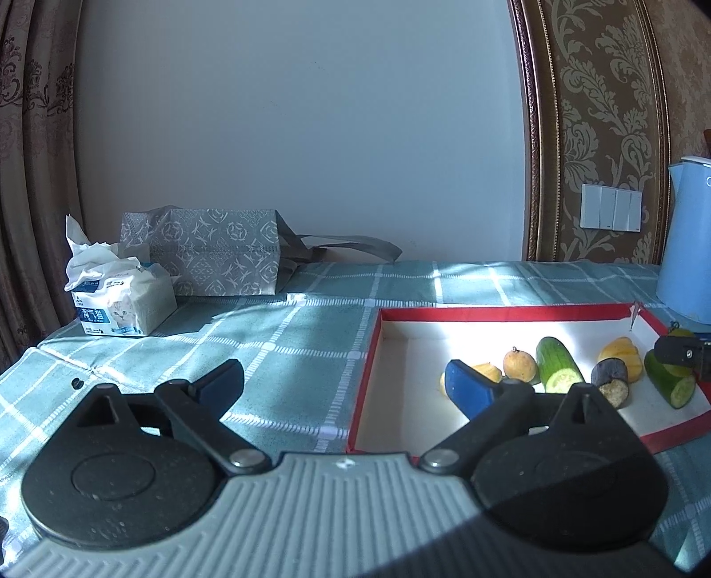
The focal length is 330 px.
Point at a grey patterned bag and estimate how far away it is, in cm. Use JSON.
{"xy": [213, 258], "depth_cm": 45.5}
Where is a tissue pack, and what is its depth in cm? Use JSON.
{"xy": [119, 298], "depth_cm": 34.1}
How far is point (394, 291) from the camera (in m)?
0.45
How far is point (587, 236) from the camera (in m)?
0.55
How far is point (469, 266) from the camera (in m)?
0.51
